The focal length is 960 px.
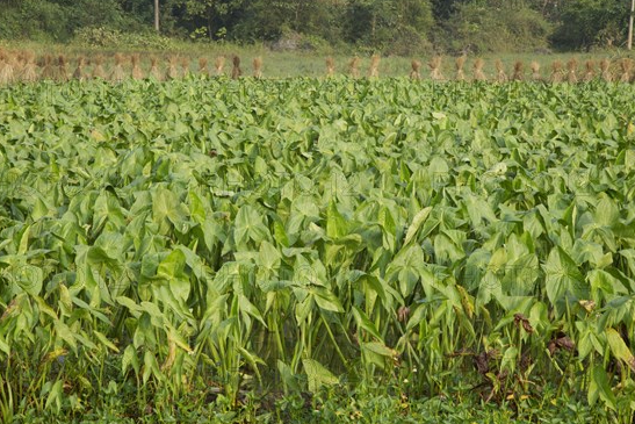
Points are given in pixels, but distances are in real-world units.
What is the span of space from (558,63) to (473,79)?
1832 mm

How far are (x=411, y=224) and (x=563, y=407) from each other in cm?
97

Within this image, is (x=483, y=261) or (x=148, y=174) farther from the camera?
(x=148, y=174)

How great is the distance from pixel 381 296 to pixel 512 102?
23.1ft

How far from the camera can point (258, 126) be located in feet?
25.9

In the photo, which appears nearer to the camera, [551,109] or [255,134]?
[255,134]

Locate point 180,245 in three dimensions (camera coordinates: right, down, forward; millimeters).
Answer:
(-492, 121, 3430)

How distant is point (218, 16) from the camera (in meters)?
38.2

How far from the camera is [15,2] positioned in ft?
125

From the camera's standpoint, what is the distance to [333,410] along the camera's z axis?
3.06 metres

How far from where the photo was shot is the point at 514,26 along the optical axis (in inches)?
1466

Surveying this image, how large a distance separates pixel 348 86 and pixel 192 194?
811 cm

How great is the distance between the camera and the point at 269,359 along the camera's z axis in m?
3.69

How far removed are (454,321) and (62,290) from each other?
4.51 feet

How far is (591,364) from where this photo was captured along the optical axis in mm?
3176

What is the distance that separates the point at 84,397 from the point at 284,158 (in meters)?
3.09

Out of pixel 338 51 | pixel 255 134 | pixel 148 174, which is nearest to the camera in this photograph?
pixel 148 174

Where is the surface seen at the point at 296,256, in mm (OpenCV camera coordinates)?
(-75, 157, 3409)

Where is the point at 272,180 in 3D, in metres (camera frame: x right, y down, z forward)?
(-0.24, -0.16, 4.98)

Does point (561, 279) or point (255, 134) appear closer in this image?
point (561, 279)

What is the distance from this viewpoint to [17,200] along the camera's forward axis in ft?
14.7

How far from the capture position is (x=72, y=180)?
16.9 feet

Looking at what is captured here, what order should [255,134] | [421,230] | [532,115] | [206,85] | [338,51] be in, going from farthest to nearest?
[338,51]
[206,85]
[532,115]
[255,134]
[421,230]
